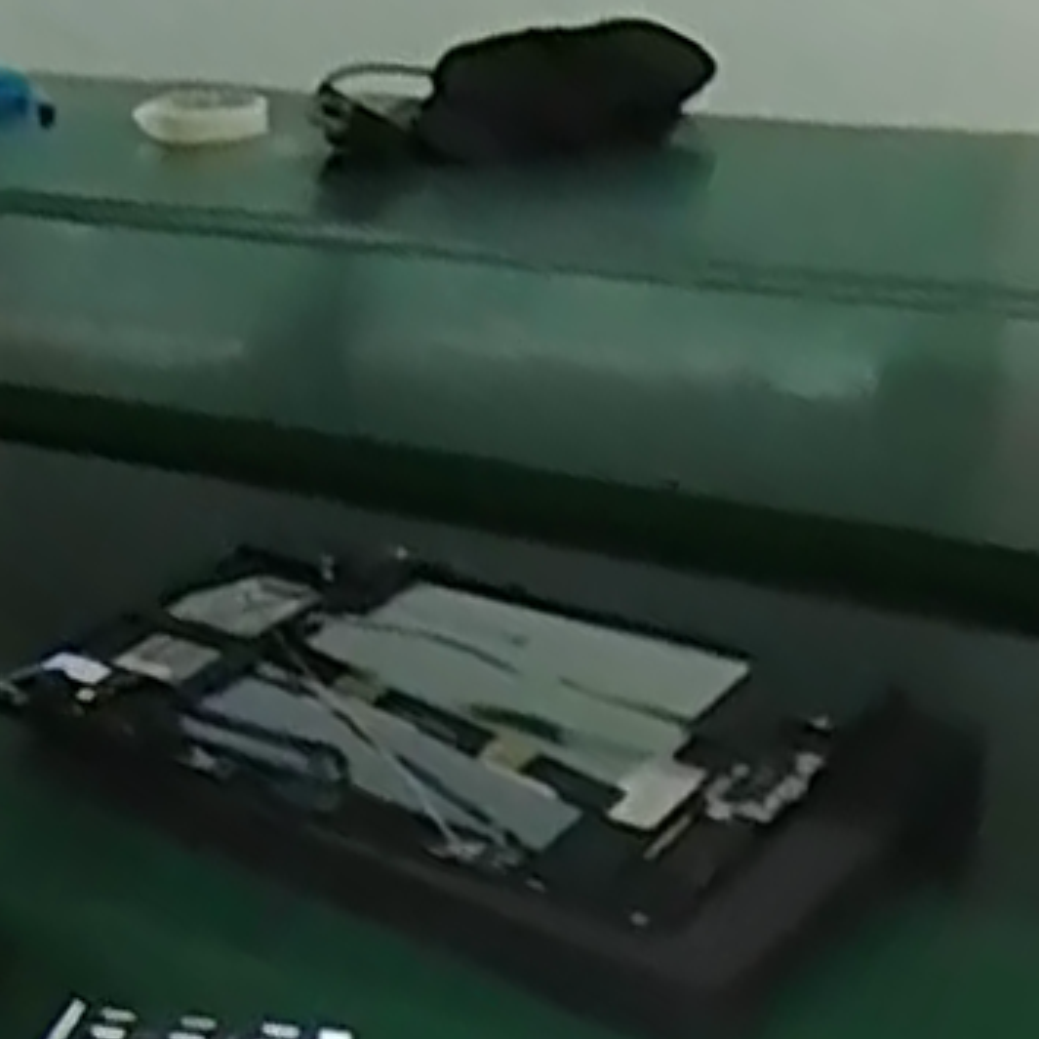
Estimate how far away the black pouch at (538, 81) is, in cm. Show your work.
Opposite edges: (317, 117), (715, 76)
Real size ≈ 27.4 cm
Size in pixels = √((715 − 317)² + (117 − 76)²) = 400 px
Focal length ≈ 1930 px
Distance = focal length × real size / size in pixels = 1930 × 27.4 / 400 = 132.2 cm
